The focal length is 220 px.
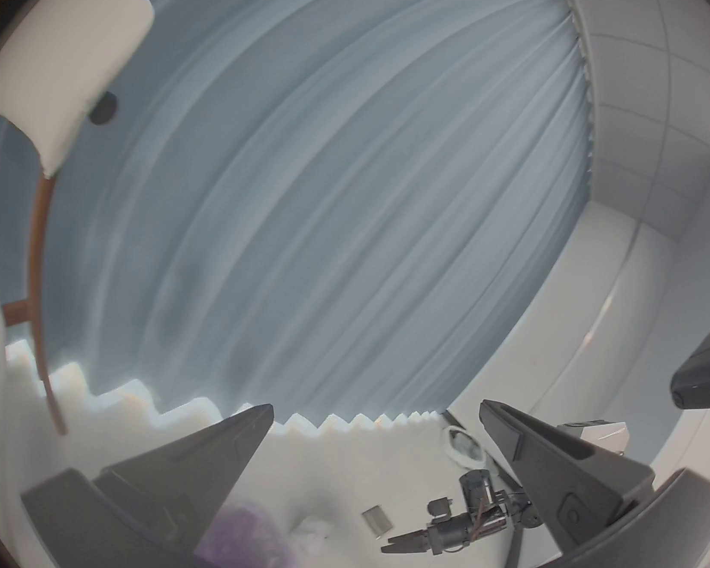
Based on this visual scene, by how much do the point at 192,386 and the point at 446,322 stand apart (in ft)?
3.35

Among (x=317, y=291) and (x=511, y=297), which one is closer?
(x=317, y=291)

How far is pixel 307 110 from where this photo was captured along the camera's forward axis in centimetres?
38.2

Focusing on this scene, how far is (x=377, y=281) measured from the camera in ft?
2.19

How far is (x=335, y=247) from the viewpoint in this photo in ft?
1.78

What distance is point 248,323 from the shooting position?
1.909 ft

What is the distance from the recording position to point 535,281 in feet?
4.72

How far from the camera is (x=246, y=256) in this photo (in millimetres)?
433

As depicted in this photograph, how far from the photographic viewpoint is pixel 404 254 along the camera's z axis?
0.66 meters

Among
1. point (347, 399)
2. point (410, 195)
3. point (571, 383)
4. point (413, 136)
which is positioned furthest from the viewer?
point (571, 383)

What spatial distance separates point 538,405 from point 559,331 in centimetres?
66.6

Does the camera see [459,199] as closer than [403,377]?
Yes

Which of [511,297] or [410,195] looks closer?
[410,195]

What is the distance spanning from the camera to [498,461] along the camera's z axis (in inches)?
52.05

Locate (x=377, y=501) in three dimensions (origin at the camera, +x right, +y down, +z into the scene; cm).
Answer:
(7.3, 86.9, 64.7)

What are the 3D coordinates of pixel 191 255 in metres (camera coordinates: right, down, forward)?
(-0.362, -0.066, 0.431)

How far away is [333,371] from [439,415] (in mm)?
1656

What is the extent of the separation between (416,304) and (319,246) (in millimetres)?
427

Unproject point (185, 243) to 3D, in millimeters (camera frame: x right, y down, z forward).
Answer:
(-378, -94, 425)

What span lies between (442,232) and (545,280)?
1721 millimetres

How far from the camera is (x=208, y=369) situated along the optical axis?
0.58 metres

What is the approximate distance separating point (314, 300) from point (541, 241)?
1.48 m

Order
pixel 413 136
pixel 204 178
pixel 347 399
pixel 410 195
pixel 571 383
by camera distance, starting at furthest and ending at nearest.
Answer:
pixel 571 383
pixel 347 399
pixel 410 195
pixel 413 136
pixel 204 178
